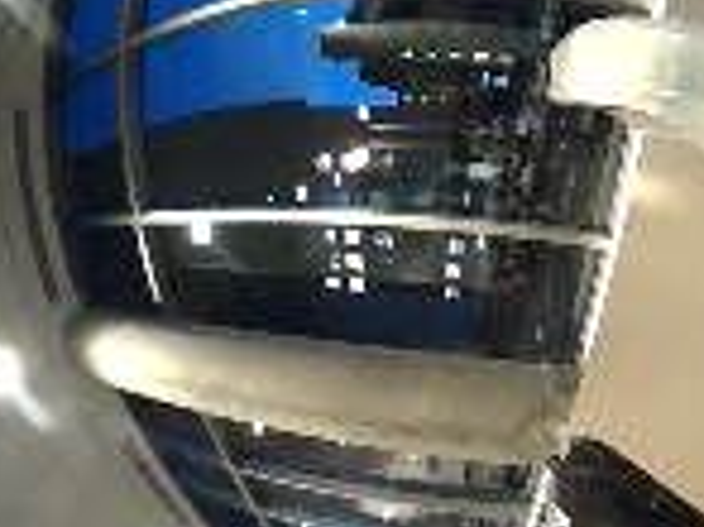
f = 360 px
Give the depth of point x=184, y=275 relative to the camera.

4.23 meters

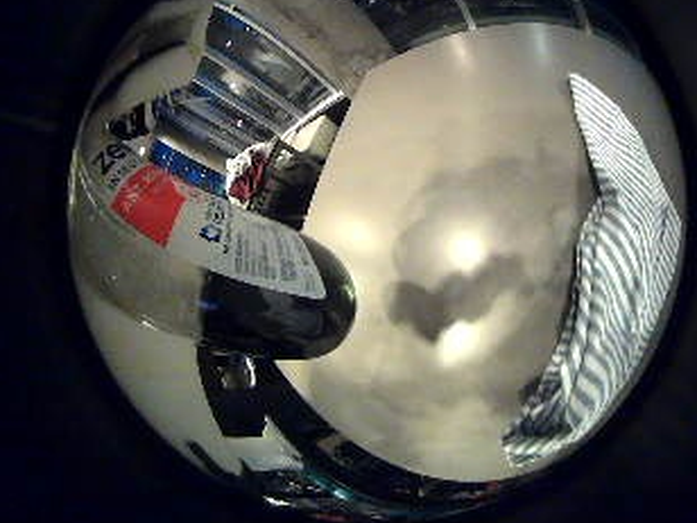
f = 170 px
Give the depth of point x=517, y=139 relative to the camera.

0.10 meters

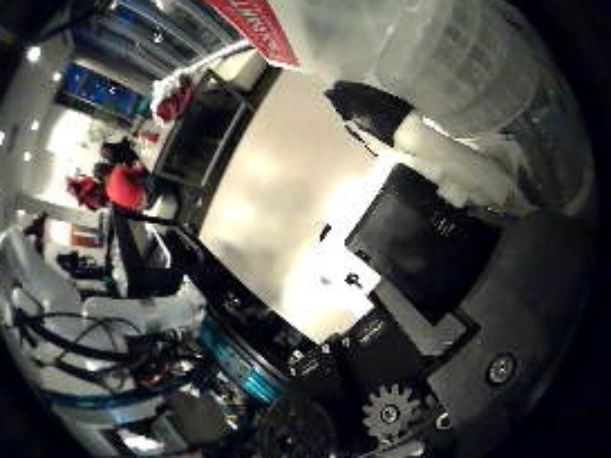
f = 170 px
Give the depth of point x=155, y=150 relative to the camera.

0.93 meters

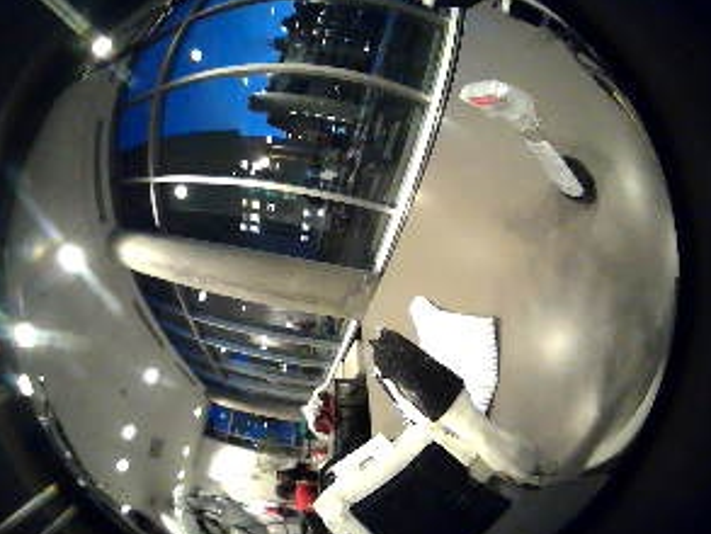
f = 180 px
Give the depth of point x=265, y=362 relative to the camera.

4.33 meters

